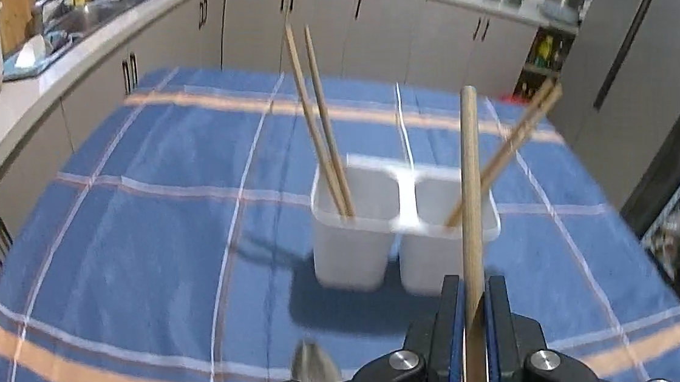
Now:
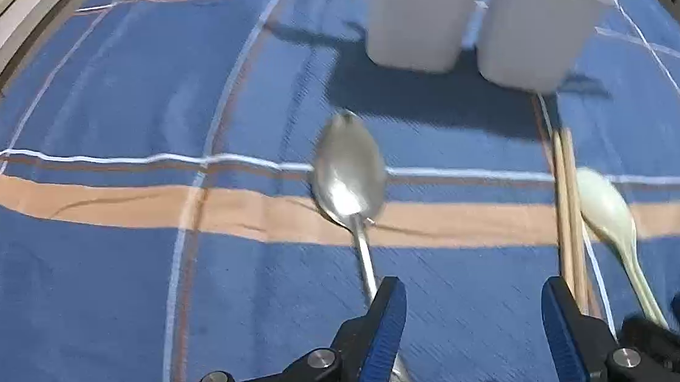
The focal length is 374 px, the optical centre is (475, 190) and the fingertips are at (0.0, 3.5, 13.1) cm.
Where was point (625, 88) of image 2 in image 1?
[525, 265]
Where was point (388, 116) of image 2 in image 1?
[338, 331]
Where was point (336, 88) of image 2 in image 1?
[296, 310]
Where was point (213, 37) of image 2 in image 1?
[190, 246]
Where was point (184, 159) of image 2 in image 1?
[195, 363]
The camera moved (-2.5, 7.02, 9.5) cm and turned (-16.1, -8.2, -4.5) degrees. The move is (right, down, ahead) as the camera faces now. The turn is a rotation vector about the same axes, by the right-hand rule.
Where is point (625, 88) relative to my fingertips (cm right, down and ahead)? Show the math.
In image 1: (525, 265)
Lens distortion: too large to triangulate
Estimated depth ≈ 31.4 cm
Right of the camera ≈ 13.7 cm
Down from the camera ≈ -9.4 cm
From the fingertips = (right, down, depth) - fingertips = (13.7, -9.4, 31.4) - (0.0, 3.5, 13.1) = (13.7, -12.9, 18.3) cm
If I closed now, would that point be between the fingertips? no
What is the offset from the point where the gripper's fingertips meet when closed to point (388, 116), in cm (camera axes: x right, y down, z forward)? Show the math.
In image 1: (338, 331)
Lens distortion: too large to triangulate
Estimated depth ≈ 21.8 cm
Right of the camera ≈ -5.2 cm
Down from the camera ≈ -4.4 cm
From the fingertips = (right, down, depth) - fingertips = (-5.2, -4.4, 21.8) - (0.0, 3.5, 13.1) = (-5.2, -7.9, 8.7) cm
If I closed now, would that point be between the fingertips? no
